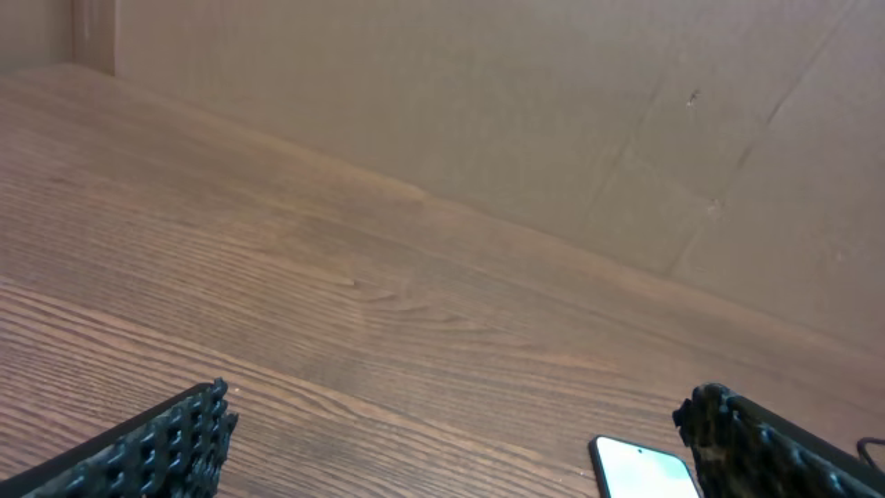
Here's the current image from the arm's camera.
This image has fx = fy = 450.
Query: Where does the phone sit, left or right, with respect to the gripper?
Result: right
